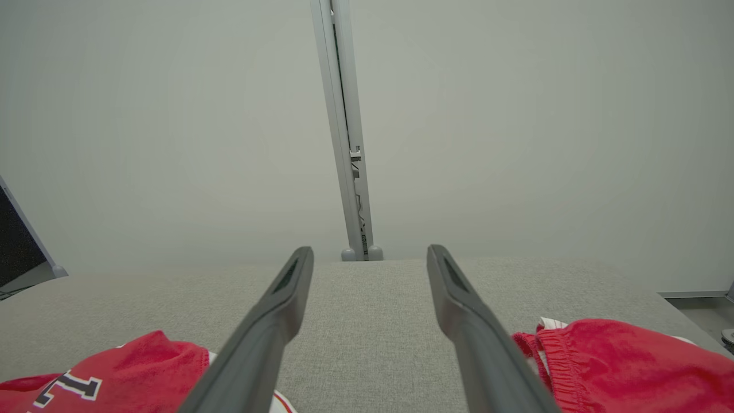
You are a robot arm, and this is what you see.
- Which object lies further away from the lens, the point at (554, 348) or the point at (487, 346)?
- The point at (554, 348).
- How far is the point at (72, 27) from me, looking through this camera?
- 57.9 centimeters.
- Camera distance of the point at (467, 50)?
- 55.2 centimeters.
